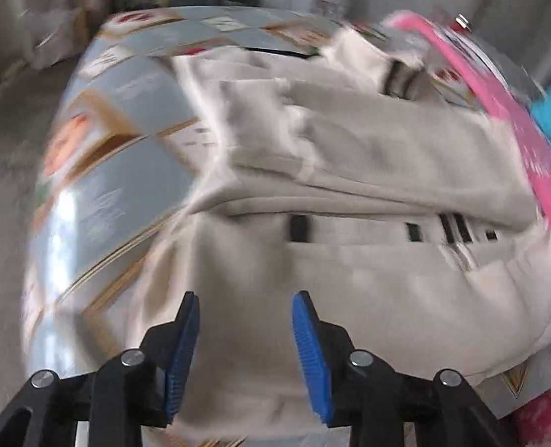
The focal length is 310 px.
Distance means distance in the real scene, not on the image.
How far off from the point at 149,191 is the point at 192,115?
0.094 m

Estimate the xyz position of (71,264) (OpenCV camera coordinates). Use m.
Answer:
(-0.126, 0.026, 0.158)

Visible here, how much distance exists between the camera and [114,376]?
0.062 metres

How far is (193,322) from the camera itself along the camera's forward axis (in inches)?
3.86

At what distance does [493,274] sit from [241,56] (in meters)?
0.333

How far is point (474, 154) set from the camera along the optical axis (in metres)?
0.319

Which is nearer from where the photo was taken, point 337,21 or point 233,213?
point 233,213

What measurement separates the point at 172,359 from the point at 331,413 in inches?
1.75

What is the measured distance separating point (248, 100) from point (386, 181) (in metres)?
0.139

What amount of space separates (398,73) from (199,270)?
0.344m

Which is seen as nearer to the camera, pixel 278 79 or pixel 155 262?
pixel 155 262

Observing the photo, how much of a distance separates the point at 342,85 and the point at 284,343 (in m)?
0.303

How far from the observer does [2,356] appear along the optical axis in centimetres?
41.4

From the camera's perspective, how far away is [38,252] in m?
0.170

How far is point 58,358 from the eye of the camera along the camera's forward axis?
129mm

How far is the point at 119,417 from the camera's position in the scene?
5.0 cm

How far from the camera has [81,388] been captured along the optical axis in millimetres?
61

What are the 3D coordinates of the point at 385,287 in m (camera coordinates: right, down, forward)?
(0.074, 0.042, 0.192)

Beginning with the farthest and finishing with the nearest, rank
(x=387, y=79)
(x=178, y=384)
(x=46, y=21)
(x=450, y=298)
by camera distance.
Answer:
(x=46, y=21) → (x=387, y=79) → (x=450, y=298) → (x=178, y=384)

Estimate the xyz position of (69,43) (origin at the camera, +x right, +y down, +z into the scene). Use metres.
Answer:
(-0.871, -0.806, 0.933)

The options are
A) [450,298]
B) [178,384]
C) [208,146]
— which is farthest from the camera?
[208,146]

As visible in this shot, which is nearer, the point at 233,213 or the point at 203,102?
the point at 233,213

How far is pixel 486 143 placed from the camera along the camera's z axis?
351mm
